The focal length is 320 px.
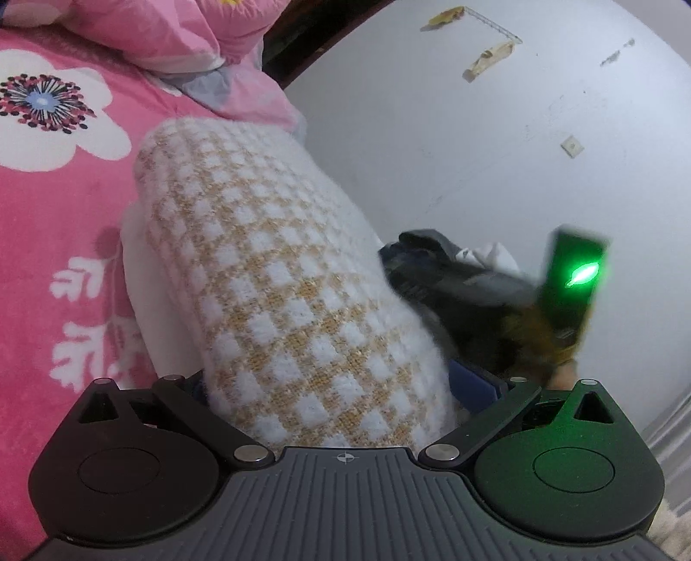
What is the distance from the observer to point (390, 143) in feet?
4.625

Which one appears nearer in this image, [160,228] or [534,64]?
[160,228]

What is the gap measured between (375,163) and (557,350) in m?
1.426

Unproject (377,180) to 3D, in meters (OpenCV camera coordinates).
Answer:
(0.139, -0.483, 1.432)

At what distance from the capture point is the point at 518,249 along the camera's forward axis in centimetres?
116.7

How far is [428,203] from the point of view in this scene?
4.364 ft

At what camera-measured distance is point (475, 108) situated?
4.037 feet

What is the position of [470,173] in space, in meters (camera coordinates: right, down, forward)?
(0.523, -0.476, 1.250)

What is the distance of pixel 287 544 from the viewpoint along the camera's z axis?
3.8 cm

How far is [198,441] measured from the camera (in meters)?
0.068

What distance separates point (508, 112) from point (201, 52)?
1.284 meters

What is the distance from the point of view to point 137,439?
5.8 centimetres

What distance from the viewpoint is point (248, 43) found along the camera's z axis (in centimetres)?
56.9

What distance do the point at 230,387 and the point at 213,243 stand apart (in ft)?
0.175

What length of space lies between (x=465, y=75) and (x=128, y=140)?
153.3cm

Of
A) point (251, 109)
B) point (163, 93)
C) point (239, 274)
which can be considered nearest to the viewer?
point (239, 274)

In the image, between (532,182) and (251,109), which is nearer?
(251,109)
